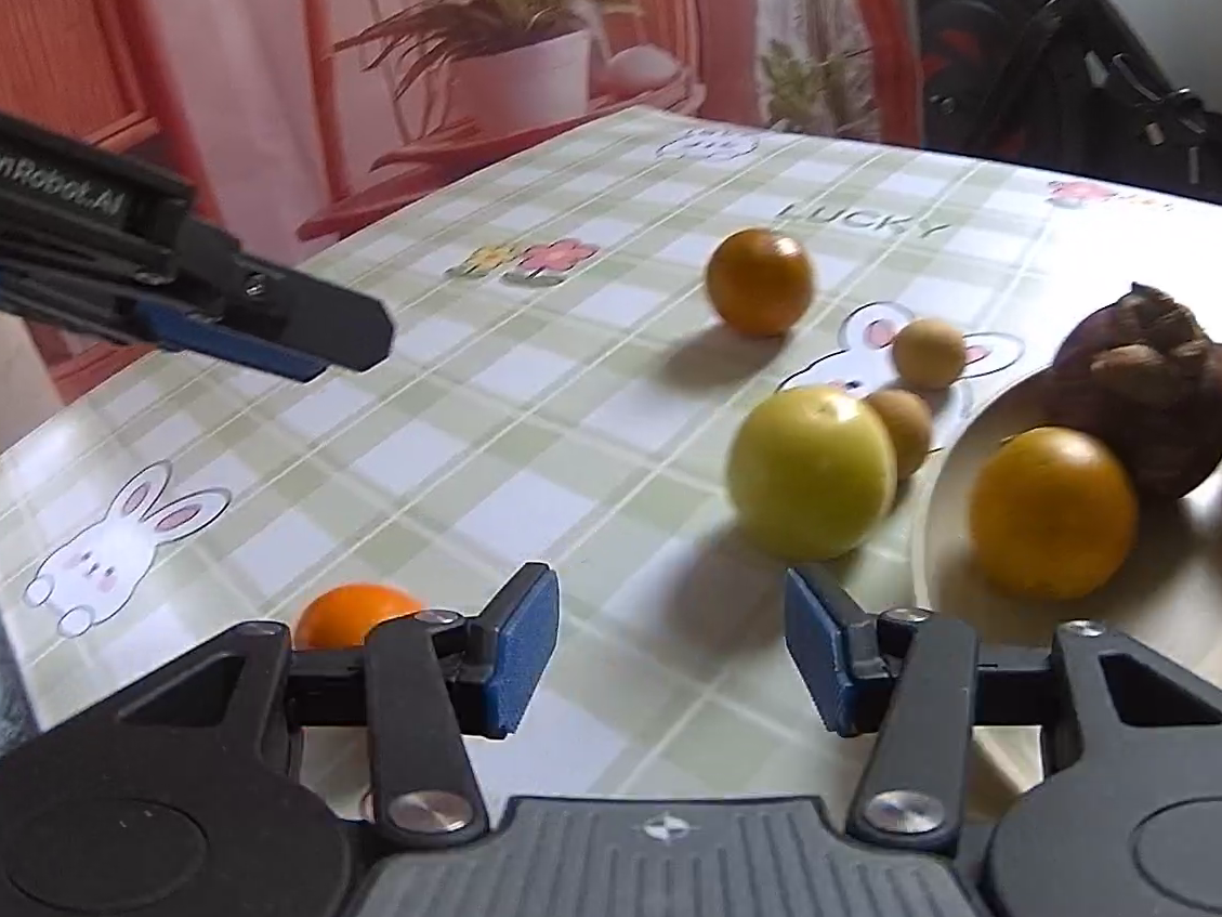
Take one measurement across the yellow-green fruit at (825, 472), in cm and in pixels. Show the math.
Physical size: about 4.4 cm
Endpoints: (726, 476), (894, 470)
Apparent size = sqrt((894 - 726)^2 + (476 - 470)^2) = 168 px
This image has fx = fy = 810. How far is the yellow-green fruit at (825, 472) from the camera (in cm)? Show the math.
Distance from the camera = focal length * physical size / apparent size = 810 * 4.4 / 168 = 21.2 cm
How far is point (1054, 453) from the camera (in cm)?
17.3
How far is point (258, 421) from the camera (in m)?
0.329
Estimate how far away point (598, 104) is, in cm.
76.7
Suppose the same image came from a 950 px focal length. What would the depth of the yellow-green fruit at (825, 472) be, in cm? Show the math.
Distance from the camera = focal length * physical size / apparent size = 950 * 4.4 / 168 = 24.9 cm
